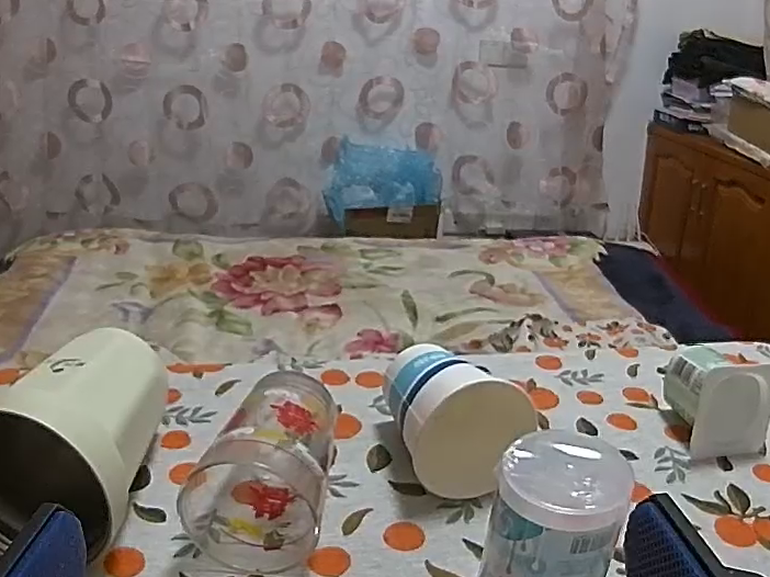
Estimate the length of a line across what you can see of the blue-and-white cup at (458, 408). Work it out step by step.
Real size ≈ 6.9 cm
Edges: (419, 485), (480, 367)
Apparent size = √((480 − 419)² + (485 − 367)²) = 133 px
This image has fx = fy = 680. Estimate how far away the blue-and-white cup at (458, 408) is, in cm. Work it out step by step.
Depth = focal length × real size / apparent size = 680 × 6.9 / 133 = 35.3 cm
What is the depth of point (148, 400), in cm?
35.0
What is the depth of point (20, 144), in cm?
204.1
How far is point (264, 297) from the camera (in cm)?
127.5
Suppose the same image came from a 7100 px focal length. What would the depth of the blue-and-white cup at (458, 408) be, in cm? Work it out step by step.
Depth = focal length × real size / apparent size = 7100 × 6.9 / 133 = 368.3 cm
